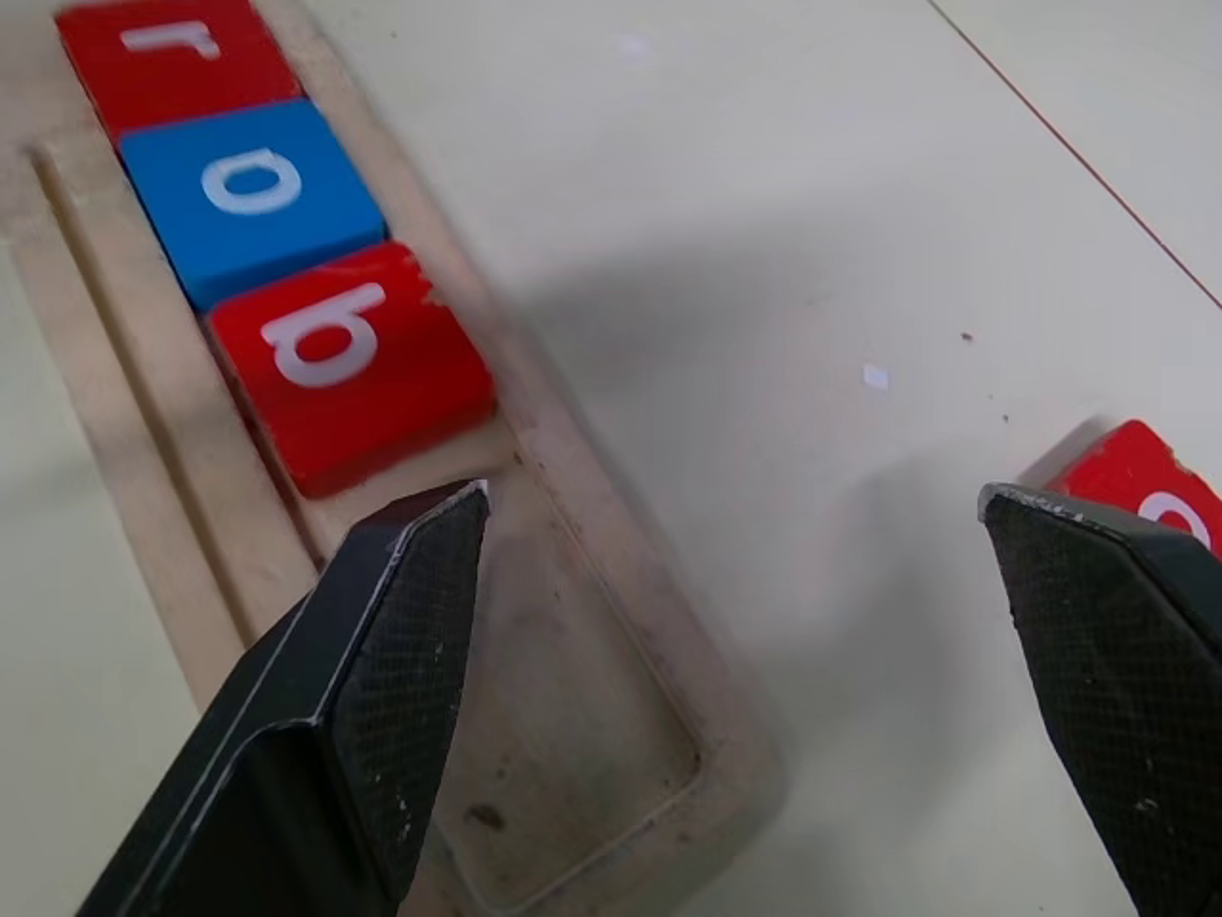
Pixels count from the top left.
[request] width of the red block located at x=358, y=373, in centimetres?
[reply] ~3.2 centimetres
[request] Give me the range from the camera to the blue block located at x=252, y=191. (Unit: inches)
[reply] ~4.7 inches
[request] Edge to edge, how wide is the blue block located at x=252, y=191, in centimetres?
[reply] ~3.2 centimetres
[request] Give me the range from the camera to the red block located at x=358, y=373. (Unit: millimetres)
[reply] ~109 millimetres
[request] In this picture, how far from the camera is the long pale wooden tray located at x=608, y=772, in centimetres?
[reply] ~10.0 centimetres
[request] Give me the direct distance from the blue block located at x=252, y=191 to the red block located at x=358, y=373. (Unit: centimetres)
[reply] ~3.8 centimetres
